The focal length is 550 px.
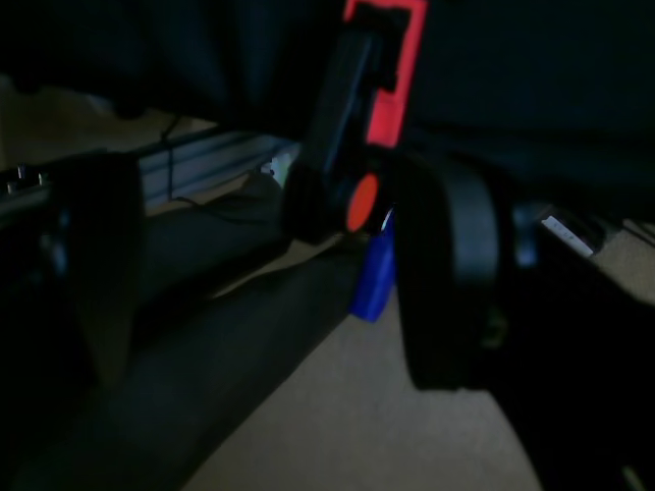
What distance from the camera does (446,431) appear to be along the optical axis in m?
1.18

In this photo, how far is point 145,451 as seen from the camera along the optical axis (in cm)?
51.1

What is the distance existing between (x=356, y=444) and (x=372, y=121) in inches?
47.94

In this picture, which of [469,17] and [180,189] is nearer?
[469,17]

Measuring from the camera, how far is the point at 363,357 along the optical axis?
1.23 m

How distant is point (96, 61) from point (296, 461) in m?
1.32

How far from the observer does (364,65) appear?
187 mm

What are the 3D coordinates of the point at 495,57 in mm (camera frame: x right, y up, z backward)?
(57, 64, -191)

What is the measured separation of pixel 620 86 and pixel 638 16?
0.066 ft

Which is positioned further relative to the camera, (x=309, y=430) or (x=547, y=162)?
(x=309, y=430)

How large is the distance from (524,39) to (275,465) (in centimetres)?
146.3

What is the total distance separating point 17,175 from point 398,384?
3.013 ft

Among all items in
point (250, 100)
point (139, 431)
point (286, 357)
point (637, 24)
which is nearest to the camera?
point (637, 24)

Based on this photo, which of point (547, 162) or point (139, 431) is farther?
point (139, 431)

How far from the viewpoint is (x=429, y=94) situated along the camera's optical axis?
0.678ft

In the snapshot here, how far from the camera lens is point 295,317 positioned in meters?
0.75

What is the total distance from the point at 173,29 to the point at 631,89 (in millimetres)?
190

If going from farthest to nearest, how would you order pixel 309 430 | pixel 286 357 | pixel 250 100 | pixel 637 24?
pixel 309 430, pixel 286 357, pixel 250 100, pixel 637 24

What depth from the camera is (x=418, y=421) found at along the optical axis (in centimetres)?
120.6

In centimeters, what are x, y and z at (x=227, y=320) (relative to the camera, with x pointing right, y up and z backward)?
(-12.0, -8.9, -65.6)

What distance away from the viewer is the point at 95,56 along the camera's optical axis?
11.01 inches

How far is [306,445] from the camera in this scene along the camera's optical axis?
1.40 meters

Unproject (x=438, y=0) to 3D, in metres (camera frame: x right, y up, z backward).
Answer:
(0.038, 0.086, -0.193)
